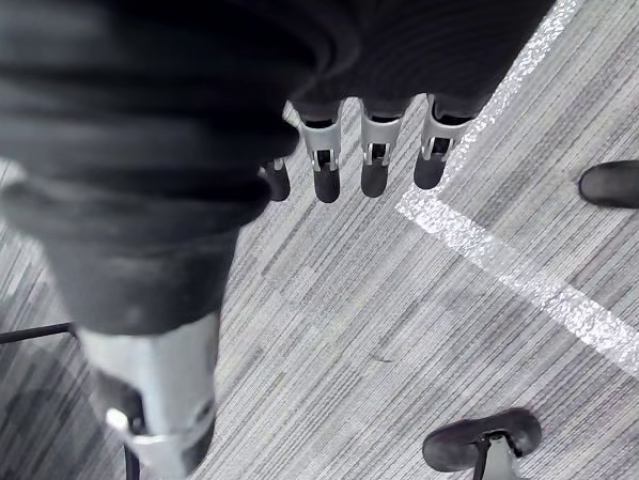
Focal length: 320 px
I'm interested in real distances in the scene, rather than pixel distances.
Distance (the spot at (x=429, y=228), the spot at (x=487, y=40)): 0.491 metres
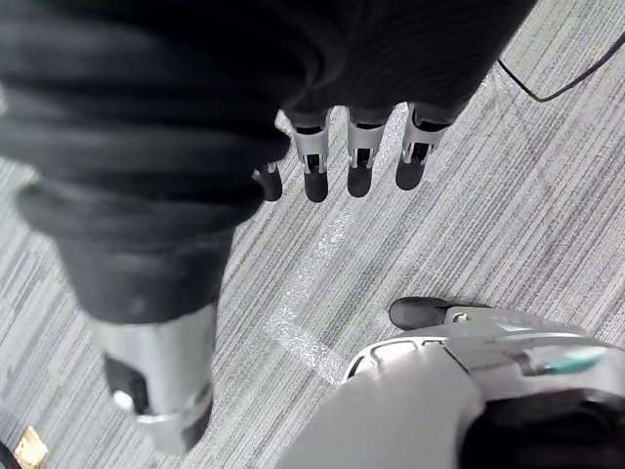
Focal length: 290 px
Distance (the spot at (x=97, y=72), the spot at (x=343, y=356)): 0.585 metres
